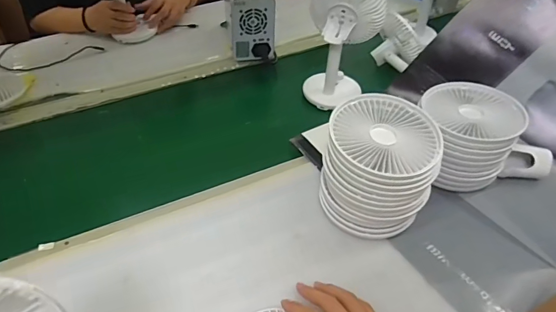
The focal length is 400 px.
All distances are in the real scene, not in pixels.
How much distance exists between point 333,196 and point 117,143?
0.52 meters

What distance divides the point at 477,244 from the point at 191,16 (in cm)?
80.0

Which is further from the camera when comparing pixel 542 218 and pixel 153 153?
pixel 153 153

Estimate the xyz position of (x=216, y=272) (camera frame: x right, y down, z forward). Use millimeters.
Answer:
(-78, 146, 498)

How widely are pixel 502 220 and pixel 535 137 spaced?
0.18m

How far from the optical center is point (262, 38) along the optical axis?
83.9 cm

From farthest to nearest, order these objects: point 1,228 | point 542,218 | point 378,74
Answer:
point 378,74
point 1,228
point 542,218

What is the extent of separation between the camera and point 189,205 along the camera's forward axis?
1.874 ft

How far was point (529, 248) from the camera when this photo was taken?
544 mm

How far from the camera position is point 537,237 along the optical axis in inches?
21.93

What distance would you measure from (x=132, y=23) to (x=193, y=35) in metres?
0.15

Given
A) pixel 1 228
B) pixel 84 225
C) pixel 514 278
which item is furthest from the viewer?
pixel 84 225

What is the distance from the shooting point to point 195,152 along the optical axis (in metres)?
0.93

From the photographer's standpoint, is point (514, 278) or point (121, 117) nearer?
point (514, 278)

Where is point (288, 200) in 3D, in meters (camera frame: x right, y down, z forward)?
(0.014, 0.066, 0.591)

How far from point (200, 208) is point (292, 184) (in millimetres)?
146

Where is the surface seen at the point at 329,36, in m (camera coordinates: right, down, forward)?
(0.085, -0.203, 0.672)

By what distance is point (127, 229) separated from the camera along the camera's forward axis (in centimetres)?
52.6

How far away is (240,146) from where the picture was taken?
0.95 meters

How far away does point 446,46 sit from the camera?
2.289 feet

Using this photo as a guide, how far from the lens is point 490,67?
0.68 meters

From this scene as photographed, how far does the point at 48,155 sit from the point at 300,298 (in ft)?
1.85
